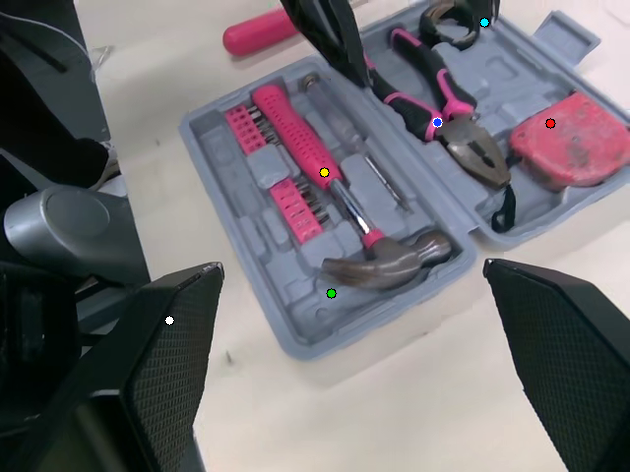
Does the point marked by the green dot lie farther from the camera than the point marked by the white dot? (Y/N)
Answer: Y
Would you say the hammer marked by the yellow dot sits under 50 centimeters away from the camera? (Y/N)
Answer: Y
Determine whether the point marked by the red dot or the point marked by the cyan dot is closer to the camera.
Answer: point marked by the red dot
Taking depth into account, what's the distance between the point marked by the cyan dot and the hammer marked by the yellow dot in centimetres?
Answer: 17.6
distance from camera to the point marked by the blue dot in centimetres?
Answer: 24.3
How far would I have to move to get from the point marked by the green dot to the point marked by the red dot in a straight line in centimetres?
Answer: 16.7
